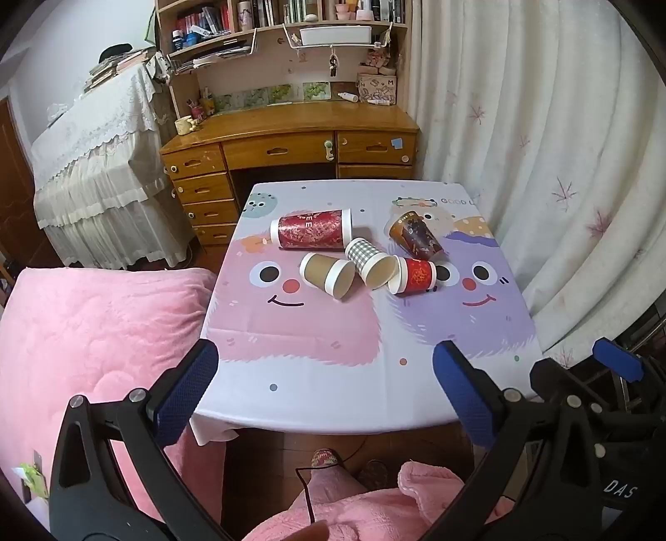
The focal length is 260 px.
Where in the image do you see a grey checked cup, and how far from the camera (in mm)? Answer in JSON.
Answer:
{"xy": [371, 262], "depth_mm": 462}

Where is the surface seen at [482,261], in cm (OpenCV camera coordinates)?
(37.3, -0.9, 53.7)

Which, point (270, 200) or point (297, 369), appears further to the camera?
point (270, 200)

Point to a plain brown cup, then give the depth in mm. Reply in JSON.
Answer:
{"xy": [327, 275], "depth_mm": 458}

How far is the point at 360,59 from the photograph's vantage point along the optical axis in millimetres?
1124

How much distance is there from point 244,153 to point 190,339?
0.826 m

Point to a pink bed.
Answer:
[83, 354]

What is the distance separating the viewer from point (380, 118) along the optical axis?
40.45 inches

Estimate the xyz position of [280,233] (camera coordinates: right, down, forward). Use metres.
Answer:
(-0.100, -0.068, 0.542)

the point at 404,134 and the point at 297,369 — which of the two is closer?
the point at 297,369

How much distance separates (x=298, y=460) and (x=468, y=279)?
3.042ft

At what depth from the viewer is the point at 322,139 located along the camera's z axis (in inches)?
39.18

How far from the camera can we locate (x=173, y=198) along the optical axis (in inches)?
50.40

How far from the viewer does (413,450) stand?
0.801 m

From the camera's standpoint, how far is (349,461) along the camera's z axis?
0.801m

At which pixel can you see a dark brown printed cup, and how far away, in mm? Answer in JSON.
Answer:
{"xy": [416, 235], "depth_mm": 506}

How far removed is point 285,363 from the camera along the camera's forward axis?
411 mm

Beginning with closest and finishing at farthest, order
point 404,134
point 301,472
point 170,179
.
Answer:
1. point 301,472
2. point 404,134
3. point 170,179

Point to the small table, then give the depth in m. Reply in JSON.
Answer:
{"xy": [316, 395], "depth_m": 0.372}

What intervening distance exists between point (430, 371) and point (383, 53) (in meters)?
1.483

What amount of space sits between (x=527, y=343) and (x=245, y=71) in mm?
1785

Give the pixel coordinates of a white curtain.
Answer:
(541, 167)

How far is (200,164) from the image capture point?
3.460ft
